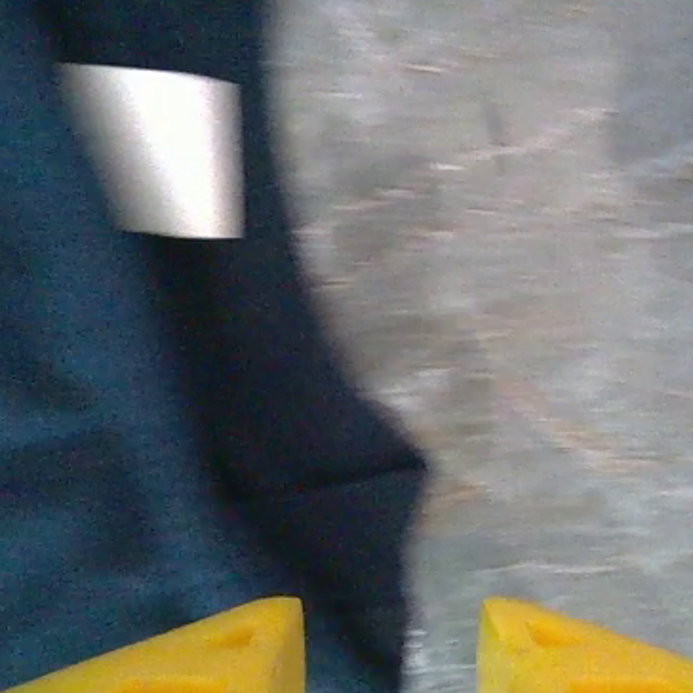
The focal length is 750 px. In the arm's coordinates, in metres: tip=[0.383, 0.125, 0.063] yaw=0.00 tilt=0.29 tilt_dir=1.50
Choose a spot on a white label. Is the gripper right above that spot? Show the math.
White label: at (153, 147)
Where the gripper would land: (389, 502)
Error right in the picture ≈ -0.040 m
Error up in the picture ≈ 0.063 m
Picture right, in the arm's axes = (cos(yaw), sin(yaw)) = (cos(0.00), sin(0.00)) = (1.000, 0.000)
Picture up, in the arm's axes = (-sin(yaw), cos(yaw)) = (0.000, 1.000)
Move = error right · picture right + error up · picture up = -0.040 · (1.000, 0.000) + 0.063 · (0.000, 1.000) = (-0.040, 0.063) m
New position = tip + move = (0.383, 0.125) + (-0.040, 0.063) = (0.343, 0.188) m
Distance to move = √((-0.040)² + 0.063²) = 0.075 m
Lined up (within 0.02 m)? 0.075 ≥ 0.02, so no
